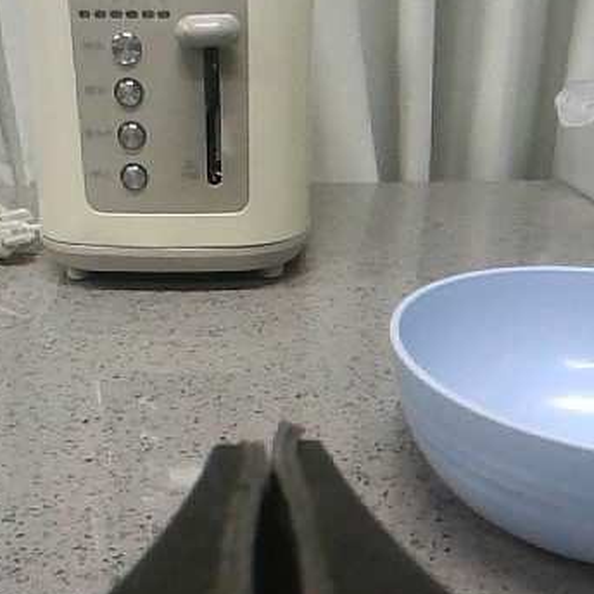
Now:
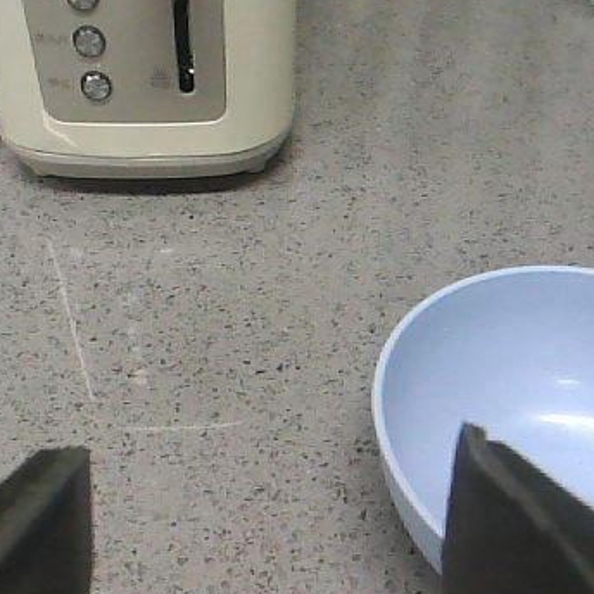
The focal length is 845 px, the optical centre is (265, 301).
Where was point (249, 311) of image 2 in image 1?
[268, 360]
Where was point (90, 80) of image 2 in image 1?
[129, 171]
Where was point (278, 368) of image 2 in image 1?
[297, 396]
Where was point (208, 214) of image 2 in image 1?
[228, 302]
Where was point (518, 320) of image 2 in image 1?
[528, 320]
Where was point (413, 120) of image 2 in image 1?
[419, 250]
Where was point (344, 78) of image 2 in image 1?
[354, 228]
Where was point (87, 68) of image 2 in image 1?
[127, 159]
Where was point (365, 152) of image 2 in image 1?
[375, 268]
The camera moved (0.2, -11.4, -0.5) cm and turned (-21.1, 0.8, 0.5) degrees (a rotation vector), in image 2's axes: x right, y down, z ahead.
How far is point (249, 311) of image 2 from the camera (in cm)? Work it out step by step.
Same point in image 1: (268, 360)
Lens distortion: small
Corrected for the turn = (268, 360) rotated by (21.1, -0.8, -0.5) degrees = (255, 41)
Parallax in y = 41 - 311 = -270 px
Pixels from centre = 41 - 301 = -260 px
Depth = (focal length × move down - pixels from centre × move ahead) / parallax = (845 × (-11.4) - (-260) × (-0.5)) / (-270) = (-9633 - 130) / (-270) = -9763 / (-270) = 36.2 cm
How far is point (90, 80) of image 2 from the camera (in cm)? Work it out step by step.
Same point in image 1: (129, 171)
Lens distortion: small
Corrected for the turn = (129, 171) rotated by (21.1, -0.8, -0.5) degrees = (94, -183)
Parallax in y = -183 - 80 = -263 px
Pixels from centre = -183 - 301 = -484 px
Depth = (focal length × move down - pixels from centre × move ahead) / parallax = (845 × (-11.4) - (-484) × (-0.5)) / (-263) = (-9633 - 242) / (-263) = -9875 / (-263) = 37.5 cm
